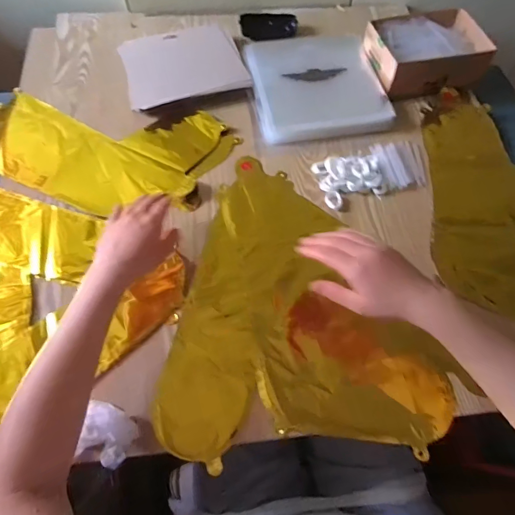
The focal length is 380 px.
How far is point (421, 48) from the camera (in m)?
0.623
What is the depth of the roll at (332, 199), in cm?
55.5
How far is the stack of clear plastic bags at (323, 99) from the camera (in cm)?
65.0
